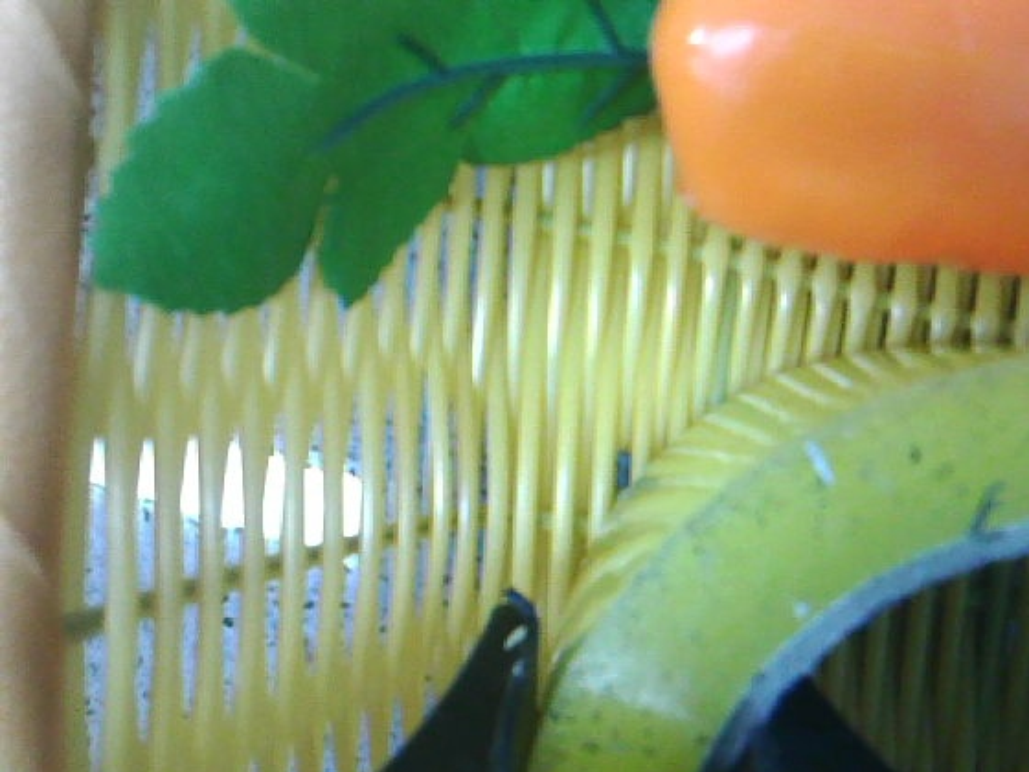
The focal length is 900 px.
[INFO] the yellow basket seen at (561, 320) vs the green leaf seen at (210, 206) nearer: the green leaf
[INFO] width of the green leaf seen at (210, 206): 2.1 cm
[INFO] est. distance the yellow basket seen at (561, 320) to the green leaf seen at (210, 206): 5.3 cm
